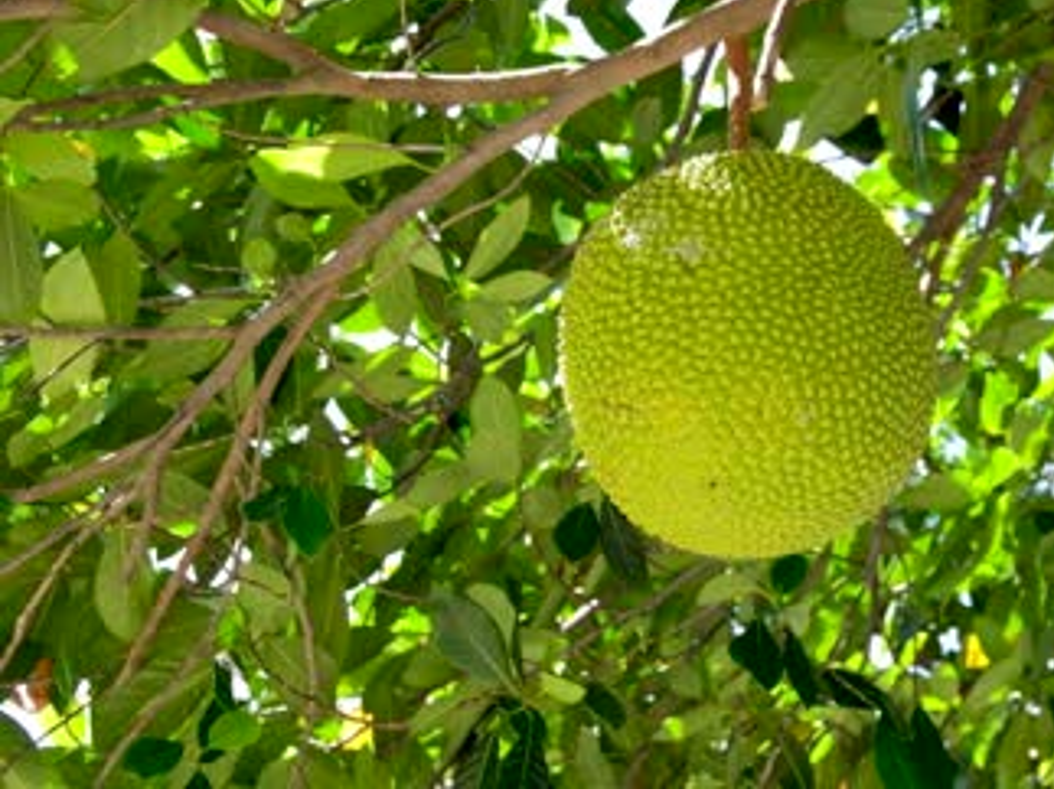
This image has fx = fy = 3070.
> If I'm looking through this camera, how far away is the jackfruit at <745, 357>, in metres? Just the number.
2.102
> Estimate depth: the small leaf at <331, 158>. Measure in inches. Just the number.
89.4
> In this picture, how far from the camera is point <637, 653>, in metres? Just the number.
3.036
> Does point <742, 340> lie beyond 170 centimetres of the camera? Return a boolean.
True
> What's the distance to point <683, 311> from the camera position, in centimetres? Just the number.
212.5
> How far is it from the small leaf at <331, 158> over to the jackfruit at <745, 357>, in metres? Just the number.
0.380
